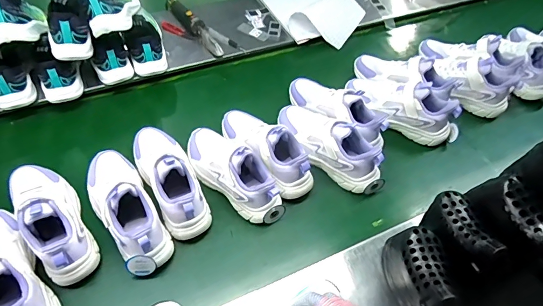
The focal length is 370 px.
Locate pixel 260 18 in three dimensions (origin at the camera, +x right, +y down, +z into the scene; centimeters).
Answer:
(-3.1, -38.4, 105.4)

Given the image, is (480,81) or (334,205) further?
(480,81)

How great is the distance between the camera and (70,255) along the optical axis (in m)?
0.576

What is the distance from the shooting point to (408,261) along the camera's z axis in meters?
0.536

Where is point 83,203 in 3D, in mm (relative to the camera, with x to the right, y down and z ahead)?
(-359, 97, 707)

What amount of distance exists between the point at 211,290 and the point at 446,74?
75.4 cm

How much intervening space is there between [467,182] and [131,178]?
28.57 inches

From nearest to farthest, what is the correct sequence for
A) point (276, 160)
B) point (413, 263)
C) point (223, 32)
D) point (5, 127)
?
point (413, 263) → point (276, 160) → point (5, 127) → point (223, 32)

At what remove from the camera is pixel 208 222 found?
27.09 inches

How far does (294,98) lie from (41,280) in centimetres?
61.1

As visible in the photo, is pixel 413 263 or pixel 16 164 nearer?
pixel 413 263

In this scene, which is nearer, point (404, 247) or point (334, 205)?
point (404, 247)

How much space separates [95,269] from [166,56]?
1.662 ft

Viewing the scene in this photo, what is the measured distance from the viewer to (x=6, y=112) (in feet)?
2.630

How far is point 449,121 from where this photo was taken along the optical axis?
849 millimetres

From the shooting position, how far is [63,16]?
0.703 metres

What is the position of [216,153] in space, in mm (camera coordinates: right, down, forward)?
(-110, 2, 739)

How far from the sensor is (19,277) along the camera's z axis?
0.537 meters

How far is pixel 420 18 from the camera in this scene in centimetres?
120.2

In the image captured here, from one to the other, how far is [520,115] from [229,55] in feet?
2.611

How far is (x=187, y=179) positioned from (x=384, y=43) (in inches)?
29.87

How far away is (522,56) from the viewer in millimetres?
953

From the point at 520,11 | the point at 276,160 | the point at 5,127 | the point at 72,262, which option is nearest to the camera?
the point at 72,262
